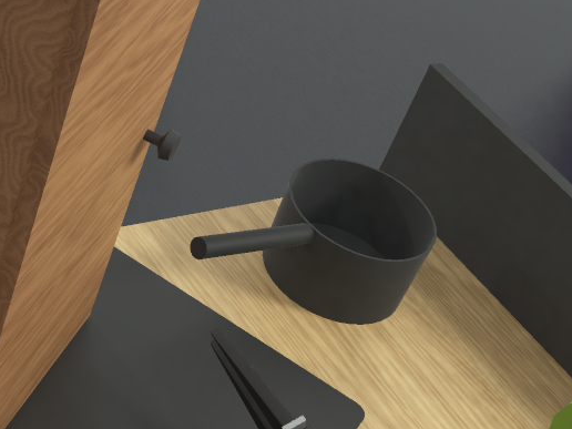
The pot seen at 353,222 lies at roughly 1.57 meters from the camera.
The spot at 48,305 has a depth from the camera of 1.10 meters.
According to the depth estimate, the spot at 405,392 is 1.40 meters from the camera.
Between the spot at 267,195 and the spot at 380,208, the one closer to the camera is the spot at 380,208.
